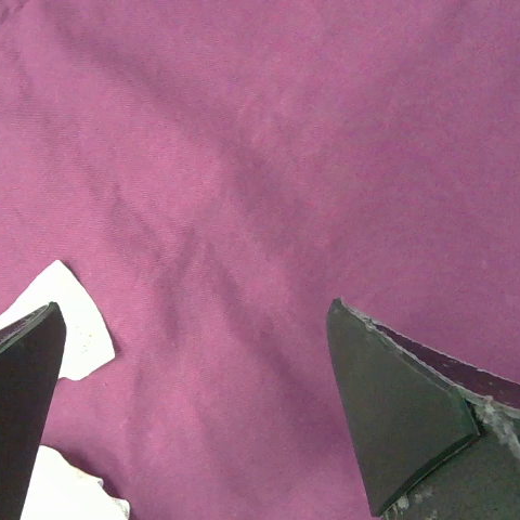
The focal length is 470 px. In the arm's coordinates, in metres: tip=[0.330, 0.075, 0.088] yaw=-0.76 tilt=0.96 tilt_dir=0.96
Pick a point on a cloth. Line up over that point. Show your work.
Cloth: at (263, 157)
Where the gripper would land: (229, 306)
Gap right in the image: about 0.017 m
Gap up in the image: about 0.070 m
Image right, in the arm's axes = (cos(yaw), sin(yaw)) = (cos(-0.76), sin(-0.76)) = (0.725, -0.689)
Image up, in the arm's axes = (-sin(yaw), cos(yaw)) = (0.689, 0.725)
Move = gap right * image right + gap up * image up = 0.017 * (0.725, -0.689) + 0.070 * (0.689, 0.725) = (0.061, 0.039) m
Goal = tip + move = (0.330, 0.075) + (0.061, 0.039) = (0.391, 0.114) m
Length of the move = sqrt(0.061^2 + 0.039^2) = 0.072 m
Lined up to begin with (within 0.02 m)? 0.072 >= 0.02, so no
